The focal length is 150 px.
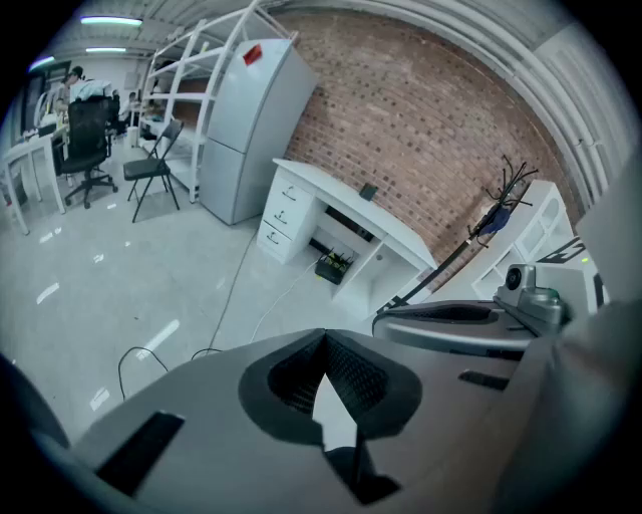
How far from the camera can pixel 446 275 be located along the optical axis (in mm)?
1370

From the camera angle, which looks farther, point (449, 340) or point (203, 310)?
point (203, 310)

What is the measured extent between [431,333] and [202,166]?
1.758 m

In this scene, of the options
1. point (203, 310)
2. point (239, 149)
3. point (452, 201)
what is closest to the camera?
point (203, 310)

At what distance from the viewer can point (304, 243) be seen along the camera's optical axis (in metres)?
1.497

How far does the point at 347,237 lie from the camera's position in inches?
54.95

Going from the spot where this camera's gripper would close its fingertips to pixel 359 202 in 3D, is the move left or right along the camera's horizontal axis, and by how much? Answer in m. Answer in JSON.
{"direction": "right", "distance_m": 0.244}

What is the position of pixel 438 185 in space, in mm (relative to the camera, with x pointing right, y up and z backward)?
(990, 607, -1041)

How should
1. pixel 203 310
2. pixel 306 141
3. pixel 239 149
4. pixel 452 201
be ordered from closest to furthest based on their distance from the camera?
pixel 203 310 < pixel 239 149 < pixel 452 201 < pixel 306 141

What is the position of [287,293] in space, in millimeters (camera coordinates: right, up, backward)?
(-261, -277, -1084)

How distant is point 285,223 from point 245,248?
17.03 inches

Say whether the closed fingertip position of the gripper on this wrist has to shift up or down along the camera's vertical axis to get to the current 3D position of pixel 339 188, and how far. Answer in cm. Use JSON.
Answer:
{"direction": "up", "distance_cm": 54.9}

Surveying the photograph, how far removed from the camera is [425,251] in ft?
3.122

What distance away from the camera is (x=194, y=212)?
118.2 cm

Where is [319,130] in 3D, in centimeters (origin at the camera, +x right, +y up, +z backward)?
(-3.1, 117.1, -116.8)

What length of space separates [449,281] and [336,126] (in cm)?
192.6

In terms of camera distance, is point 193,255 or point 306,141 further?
point 306,141

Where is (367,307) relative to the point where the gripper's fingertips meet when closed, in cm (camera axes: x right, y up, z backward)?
(38.9, -40.5, -116.9)

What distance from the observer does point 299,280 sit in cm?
123.0

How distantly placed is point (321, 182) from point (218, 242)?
94.3cm

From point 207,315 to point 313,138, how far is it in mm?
1642

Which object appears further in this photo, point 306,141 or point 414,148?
point 306,141

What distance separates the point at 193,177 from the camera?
1094 mm

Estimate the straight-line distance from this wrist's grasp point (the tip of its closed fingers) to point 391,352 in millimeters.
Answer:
55

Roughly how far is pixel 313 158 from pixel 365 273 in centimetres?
130.4

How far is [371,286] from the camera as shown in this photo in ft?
5.032

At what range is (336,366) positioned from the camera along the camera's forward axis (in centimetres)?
8.5
